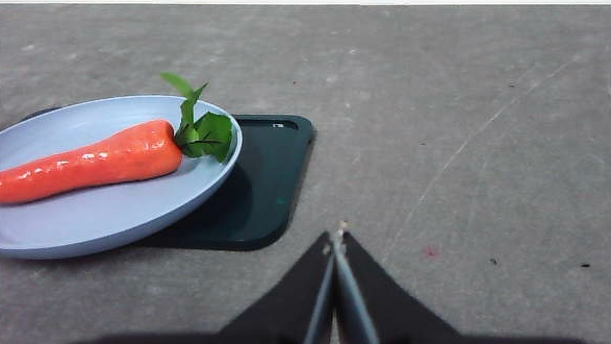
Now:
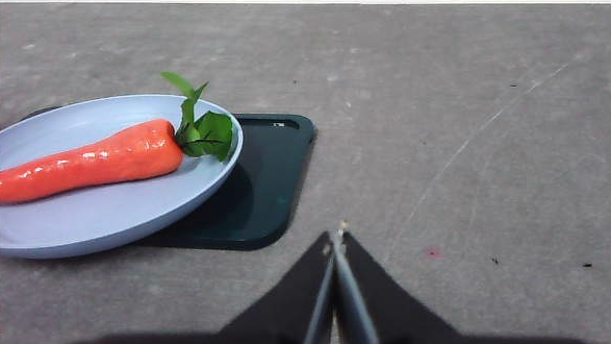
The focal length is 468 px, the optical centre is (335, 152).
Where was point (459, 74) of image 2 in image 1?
[458, 75]
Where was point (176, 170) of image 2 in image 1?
[175, 171]
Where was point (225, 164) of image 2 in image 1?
[224, 164]
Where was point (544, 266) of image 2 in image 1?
[543, 266]
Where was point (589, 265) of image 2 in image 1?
[587, 265]
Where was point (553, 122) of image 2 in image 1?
[551, 123]
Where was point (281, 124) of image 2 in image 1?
[280, 125]
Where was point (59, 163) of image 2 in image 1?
[59, 163]
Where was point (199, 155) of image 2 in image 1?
[198, 156]
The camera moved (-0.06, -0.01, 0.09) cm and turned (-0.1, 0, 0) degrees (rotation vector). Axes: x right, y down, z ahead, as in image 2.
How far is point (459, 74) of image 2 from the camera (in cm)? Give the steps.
Match in image 1: (458, 75)
Lens distortion: small
Corrected for the turn = (458, 75) rotated by (0.1, 0, 0) degrees = (458, 74)
Shift in x = 458 − 459 = -1 px, too small to triangulate
Depth ≈ 50.8 cm
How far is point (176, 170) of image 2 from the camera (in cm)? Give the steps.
Match in image 1: (175, 171)
Lens distortion: small
Corrected for the turn = (175, 171) rotated by (0.1, 0, 0) degrees = (175, 170)
Shift in x = 175 − 176 = -1 px, too small to triangulate
Depth ≈ 35.6 cm
